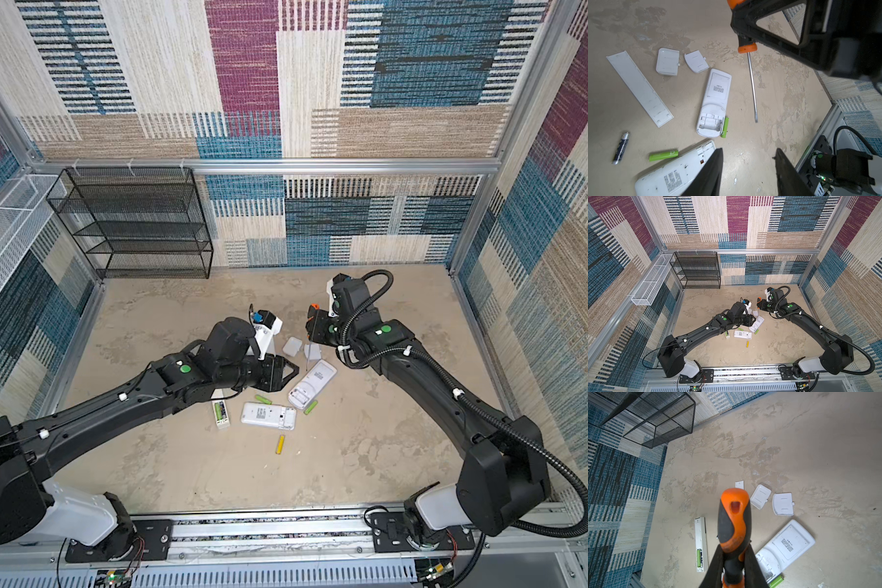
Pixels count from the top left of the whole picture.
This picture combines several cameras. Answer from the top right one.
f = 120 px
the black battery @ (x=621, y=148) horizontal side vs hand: left
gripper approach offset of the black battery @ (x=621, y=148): 0.067 meters
